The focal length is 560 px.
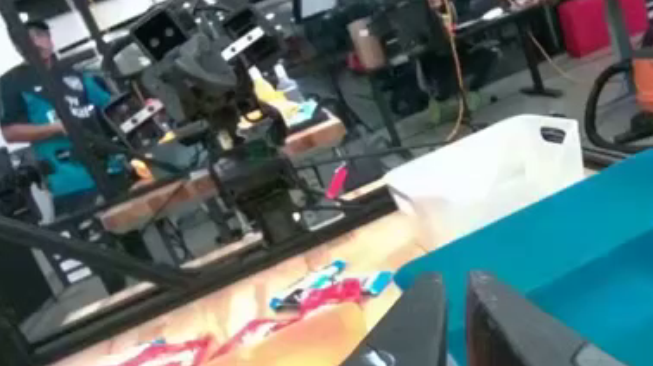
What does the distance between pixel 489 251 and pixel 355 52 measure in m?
3.093

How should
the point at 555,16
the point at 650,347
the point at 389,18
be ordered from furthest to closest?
1. the point at 555,16
2. the point at 389,18
3. the point at 650,347

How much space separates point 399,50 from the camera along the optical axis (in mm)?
3449

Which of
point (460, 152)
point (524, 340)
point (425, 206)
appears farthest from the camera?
point (460, 152)

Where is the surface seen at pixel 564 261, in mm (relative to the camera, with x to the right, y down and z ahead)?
(196, 65, 440)

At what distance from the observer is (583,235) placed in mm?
442

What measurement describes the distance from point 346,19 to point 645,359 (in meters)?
3.296

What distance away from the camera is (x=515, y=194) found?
54.0 cm

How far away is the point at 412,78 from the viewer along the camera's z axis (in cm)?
353.7

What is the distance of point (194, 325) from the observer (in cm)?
65.2

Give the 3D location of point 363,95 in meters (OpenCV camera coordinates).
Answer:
(0.239, -0.531, 3.469)

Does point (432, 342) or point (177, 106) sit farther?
point (177, 106)

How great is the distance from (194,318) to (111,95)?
0.849 feet

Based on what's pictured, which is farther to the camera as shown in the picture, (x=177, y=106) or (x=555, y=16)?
(x=555, y=16)

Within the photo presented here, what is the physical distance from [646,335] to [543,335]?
24.4 centimetres

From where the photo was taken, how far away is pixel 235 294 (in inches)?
26.98

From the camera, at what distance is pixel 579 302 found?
0.382m

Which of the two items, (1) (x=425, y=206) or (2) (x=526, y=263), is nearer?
(2) (x=526, y=263)

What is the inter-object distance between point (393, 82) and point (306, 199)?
2826 mm

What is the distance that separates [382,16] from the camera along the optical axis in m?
3.395

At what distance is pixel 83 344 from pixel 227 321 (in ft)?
0.783

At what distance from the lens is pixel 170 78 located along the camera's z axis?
580mm

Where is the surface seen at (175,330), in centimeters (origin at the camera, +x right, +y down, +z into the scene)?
(-16.7, 16.7, 66.1)
